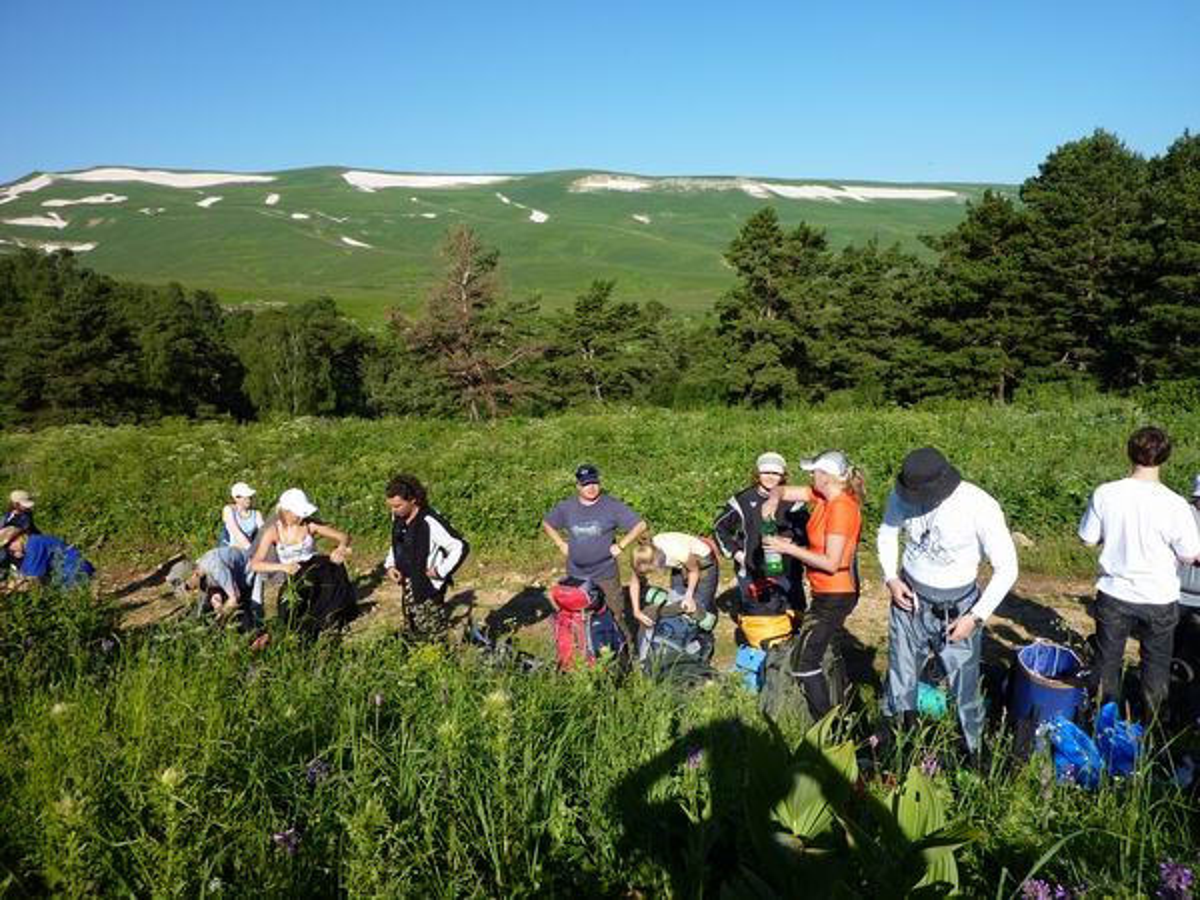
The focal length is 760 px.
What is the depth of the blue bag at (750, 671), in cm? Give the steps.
Edges: (750, 645), (750, 689)
Actual size ≈ 33.1 cm
Size in pixels = 689 - 645 = 44 px
Distance = focal length · actual size / size in pixels = 760 · 33.1 / 44 = 571.7 cm
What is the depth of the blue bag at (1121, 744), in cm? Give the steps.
Edges: (1115, 702), (1115, 778)
Actual size ≈ 35.8 cm
Size in pixels = 778 - 702 = 76 px
Distance = focal length · actual size / size in pixels = 760 · 35.8 / 76 = 358.0 cm
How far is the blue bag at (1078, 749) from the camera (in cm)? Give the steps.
Edges: (1067, 719), (1082, 788)
Actual size ≈ 33.7 cm
Size in pixels = √((1082 - 1067)² + (788 - 719)²) = 71 px
Distance = focal length · actual size / size in pixels = 760 · 33.7 / 71 = 360.7 cm
